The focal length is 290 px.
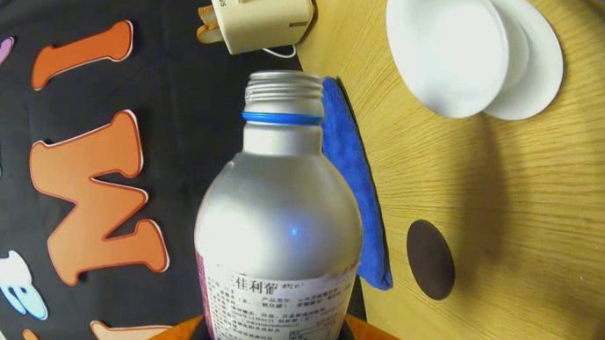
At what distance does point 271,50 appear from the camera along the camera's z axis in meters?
0.582

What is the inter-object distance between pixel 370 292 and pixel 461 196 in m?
0.356

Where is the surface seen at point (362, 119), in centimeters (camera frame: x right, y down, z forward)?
(8.1, -7.9, 37.0)

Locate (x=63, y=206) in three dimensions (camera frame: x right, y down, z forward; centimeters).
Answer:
(-51.9, 7.3, 44.7)

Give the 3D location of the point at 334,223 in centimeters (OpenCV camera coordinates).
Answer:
(1.0, 1.8, 8.4)

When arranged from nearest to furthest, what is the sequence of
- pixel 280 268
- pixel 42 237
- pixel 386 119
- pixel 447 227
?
1. pixel 280 268
2. pixel 447 227
3. pixel 386 119
4. pixel 42 237

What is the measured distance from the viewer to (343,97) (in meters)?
0.404

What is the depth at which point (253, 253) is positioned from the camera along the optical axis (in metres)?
0.075

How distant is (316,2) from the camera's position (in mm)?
383

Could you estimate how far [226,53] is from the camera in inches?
21.94

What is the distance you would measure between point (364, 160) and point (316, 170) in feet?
1.009

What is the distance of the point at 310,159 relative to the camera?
0.298 feet

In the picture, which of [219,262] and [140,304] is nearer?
[219,262]

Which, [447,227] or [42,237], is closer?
[447,227]

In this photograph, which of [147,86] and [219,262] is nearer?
[219,262]

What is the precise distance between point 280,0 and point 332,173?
414 mm

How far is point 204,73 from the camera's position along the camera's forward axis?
0.556m

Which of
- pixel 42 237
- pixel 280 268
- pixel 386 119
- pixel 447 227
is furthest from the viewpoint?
pixel 42 237

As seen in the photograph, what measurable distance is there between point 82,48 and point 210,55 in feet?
1.083

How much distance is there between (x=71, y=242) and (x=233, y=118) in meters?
0.481

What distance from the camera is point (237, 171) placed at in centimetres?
8.9

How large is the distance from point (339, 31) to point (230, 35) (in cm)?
18.2

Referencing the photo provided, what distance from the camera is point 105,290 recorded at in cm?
45.2
